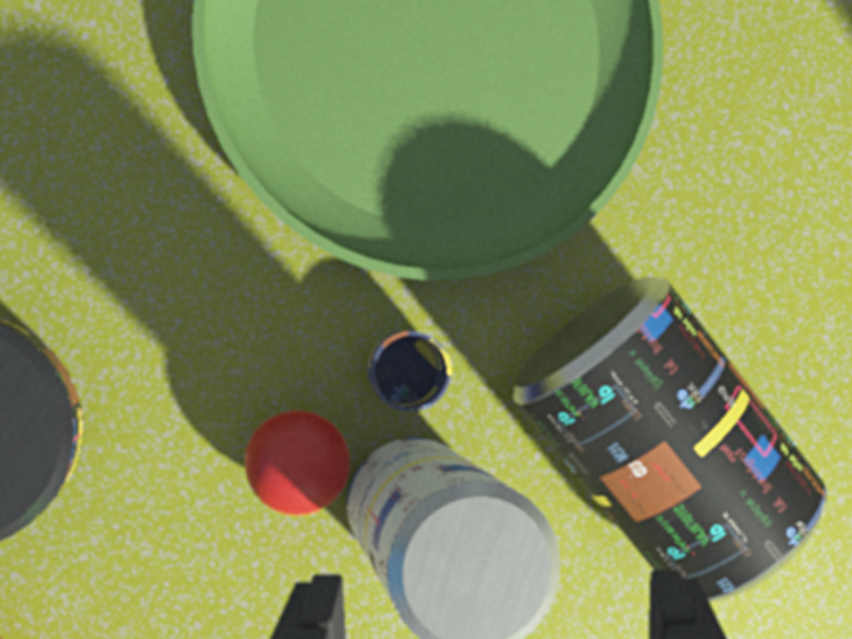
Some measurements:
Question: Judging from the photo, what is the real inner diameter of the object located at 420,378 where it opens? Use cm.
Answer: approximately 3 cm

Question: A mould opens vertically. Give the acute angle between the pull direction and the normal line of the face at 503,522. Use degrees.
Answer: approximately 0 deg

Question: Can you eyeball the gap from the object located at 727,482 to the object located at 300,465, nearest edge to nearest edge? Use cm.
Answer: approximately 7 cm

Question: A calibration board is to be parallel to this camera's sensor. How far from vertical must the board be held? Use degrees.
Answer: approximately 81 deg

